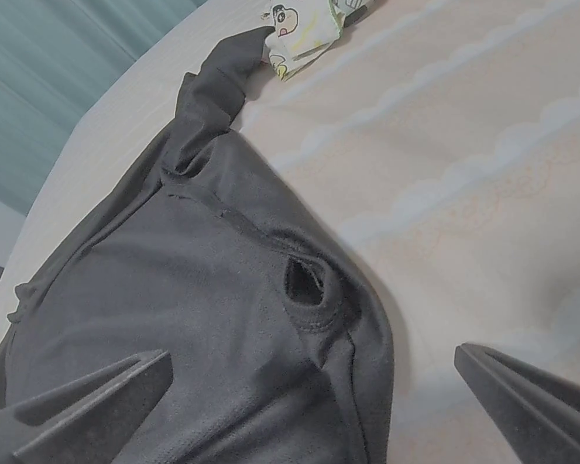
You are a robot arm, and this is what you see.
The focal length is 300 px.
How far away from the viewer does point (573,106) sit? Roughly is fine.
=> 4 inches.
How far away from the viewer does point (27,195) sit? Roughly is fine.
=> 75 inches.
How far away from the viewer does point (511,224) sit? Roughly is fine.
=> 4 inches.
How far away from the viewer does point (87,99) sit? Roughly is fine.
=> 58 inches.
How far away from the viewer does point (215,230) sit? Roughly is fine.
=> 8 inches.
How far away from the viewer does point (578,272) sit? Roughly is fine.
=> 3 inches.
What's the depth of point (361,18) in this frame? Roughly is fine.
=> 9 inches.
